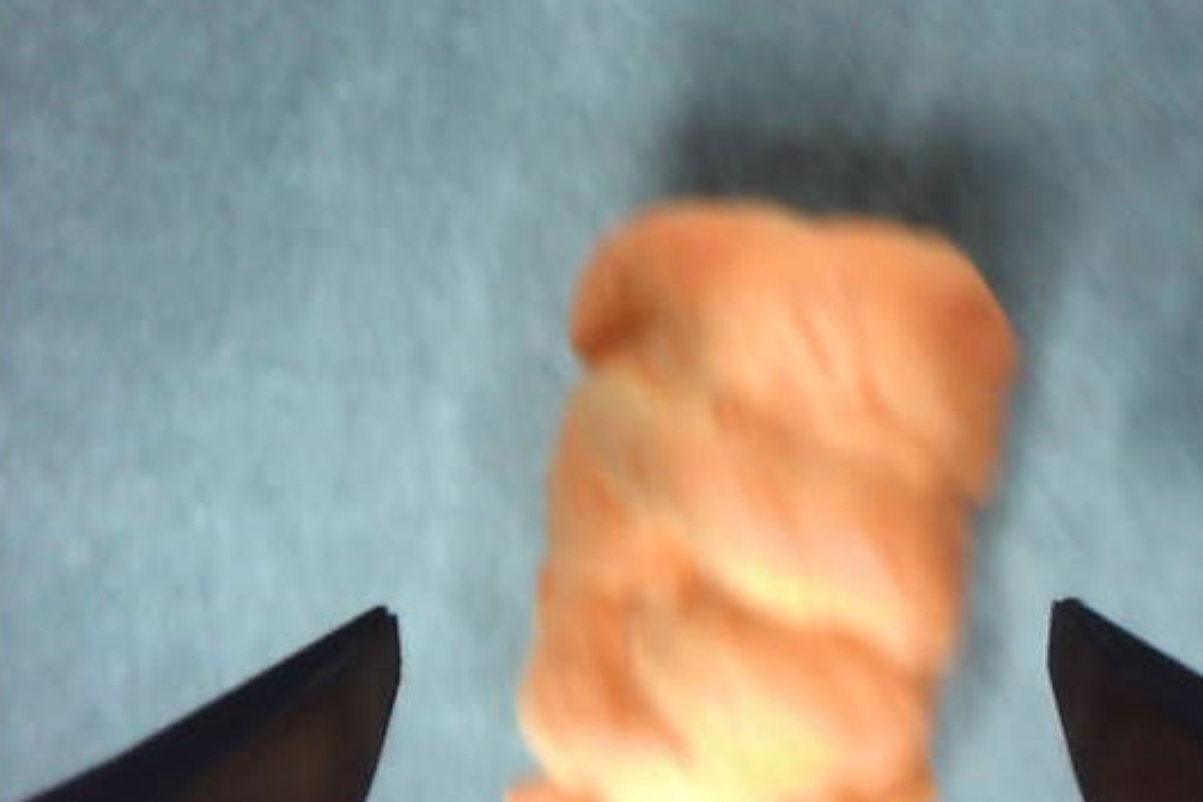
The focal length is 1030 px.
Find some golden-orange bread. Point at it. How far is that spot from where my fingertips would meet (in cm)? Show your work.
Where the fingertips would meet: at (732, 637), depth ≈ 12.3 cm
Golden-orange bread: at (761, 579), depth ≈ 11.4 cm
Forward = object depth - fingertip depth = 11.4 - 12.3 = -0.9 cm
Right of the fingertips ≈ 0.3 cm
Down from the fingertips ≈ -0.9 cm
Distance = sqrt(forward^2 + right^2 + down^2) = sqrt((-0.9)^2 + 0.3^2 + (-0.9)^2) = 1.3 cm
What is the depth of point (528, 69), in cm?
15.5
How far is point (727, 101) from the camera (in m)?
0.15
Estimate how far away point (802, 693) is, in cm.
11.3
